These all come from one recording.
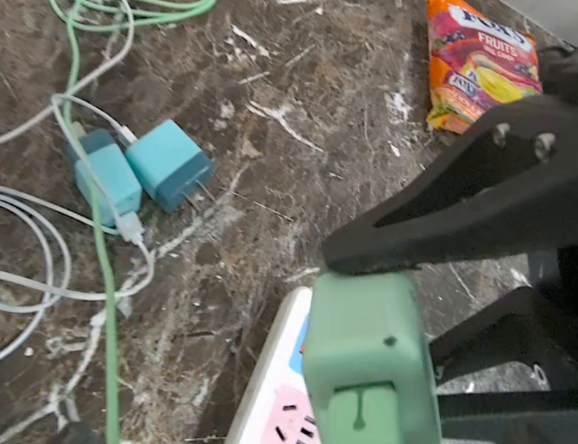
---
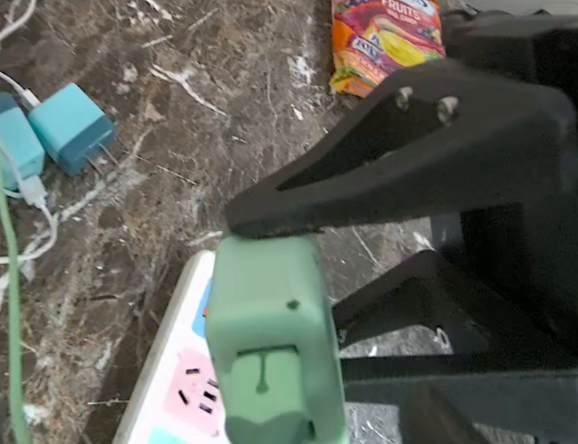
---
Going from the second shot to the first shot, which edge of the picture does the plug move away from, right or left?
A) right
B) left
B

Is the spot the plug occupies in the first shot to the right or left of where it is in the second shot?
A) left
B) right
B

